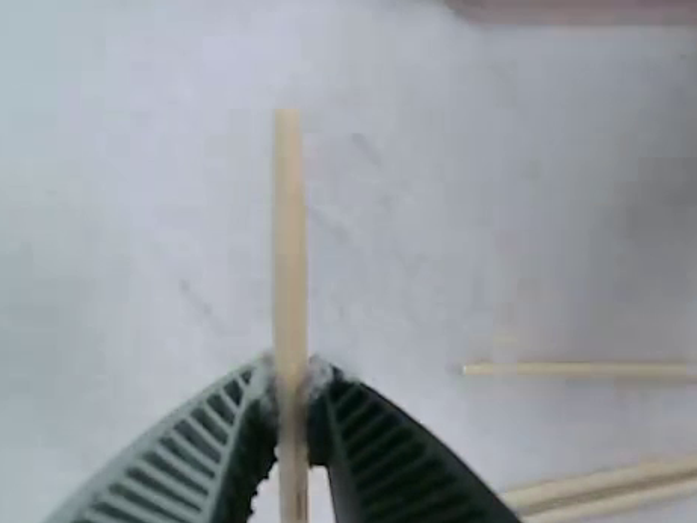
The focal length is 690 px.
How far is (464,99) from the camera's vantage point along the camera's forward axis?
208mm

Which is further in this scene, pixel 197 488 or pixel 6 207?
pixel 6 207

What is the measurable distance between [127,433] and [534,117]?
166 millimetres

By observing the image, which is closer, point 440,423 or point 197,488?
point 197,488

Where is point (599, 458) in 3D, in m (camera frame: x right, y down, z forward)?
(0.081, 0.064, 0.231)

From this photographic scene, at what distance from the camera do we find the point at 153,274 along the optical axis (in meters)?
0.220

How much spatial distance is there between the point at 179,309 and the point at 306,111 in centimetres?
7.6

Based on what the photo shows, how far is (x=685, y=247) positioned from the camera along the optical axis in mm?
219

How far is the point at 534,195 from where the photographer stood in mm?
214

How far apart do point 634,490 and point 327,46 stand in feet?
0.569

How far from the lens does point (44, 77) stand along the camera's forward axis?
0.210m

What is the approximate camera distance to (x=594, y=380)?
226mm

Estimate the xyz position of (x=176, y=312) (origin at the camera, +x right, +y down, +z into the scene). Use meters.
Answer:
(-0.056, 0.017, 0.222)

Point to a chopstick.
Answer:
[289, 225]

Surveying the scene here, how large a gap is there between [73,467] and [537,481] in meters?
0.156

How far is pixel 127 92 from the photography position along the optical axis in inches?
8.26

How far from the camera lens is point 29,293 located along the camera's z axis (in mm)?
224
